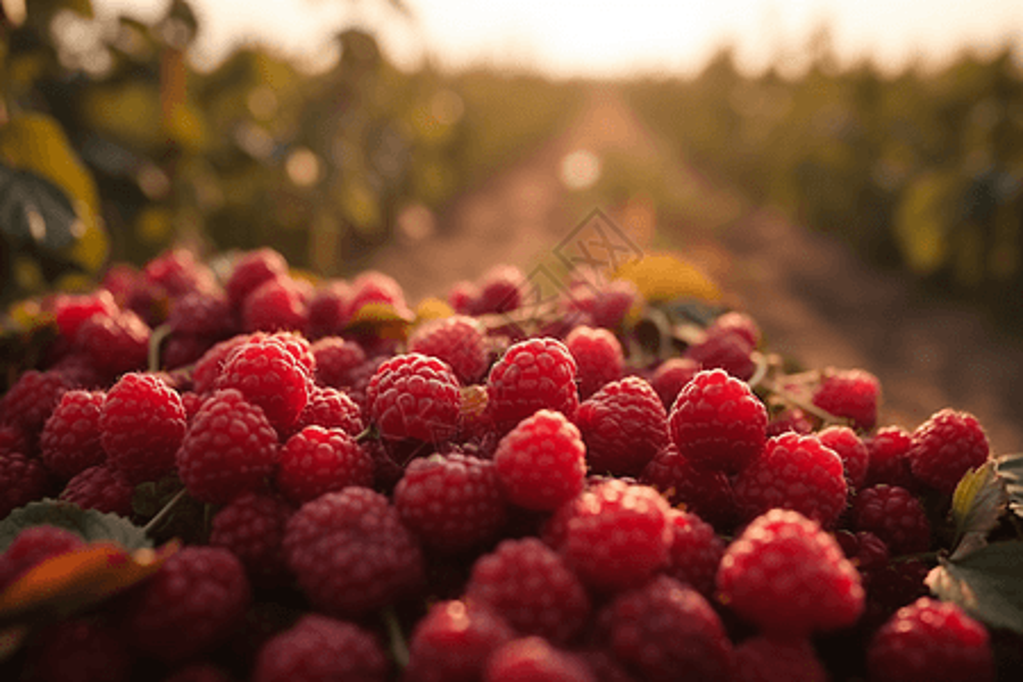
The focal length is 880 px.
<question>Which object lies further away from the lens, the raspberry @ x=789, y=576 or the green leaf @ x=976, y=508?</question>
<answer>green leaf</answer>
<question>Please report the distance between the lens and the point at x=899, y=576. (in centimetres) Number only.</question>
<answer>14.9</answer>
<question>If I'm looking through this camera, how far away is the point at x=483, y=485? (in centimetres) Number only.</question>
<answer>13.6</answer>
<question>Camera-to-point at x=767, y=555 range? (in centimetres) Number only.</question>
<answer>12.2</answer>
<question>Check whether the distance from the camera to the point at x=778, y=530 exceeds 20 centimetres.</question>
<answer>no</answer>
